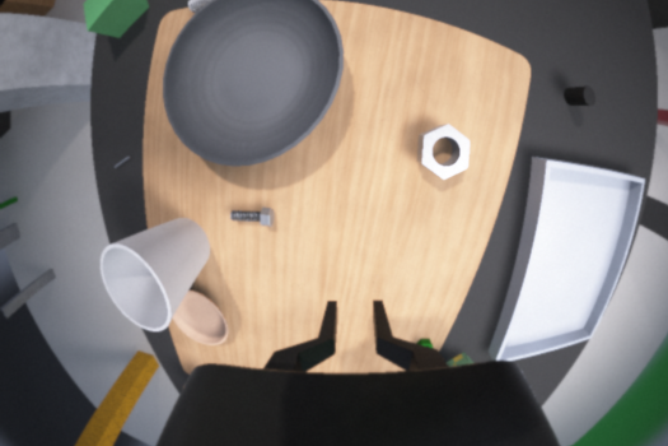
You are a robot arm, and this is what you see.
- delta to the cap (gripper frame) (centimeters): 21.2 right; 14.1 up; 9.8 forward
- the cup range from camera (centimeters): 17.1
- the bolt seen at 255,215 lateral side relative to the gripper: left
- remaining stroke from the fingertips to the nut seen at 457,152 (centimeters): 11.0
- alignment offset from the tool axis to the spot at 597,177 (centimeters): 28.0 right; 6.2 up
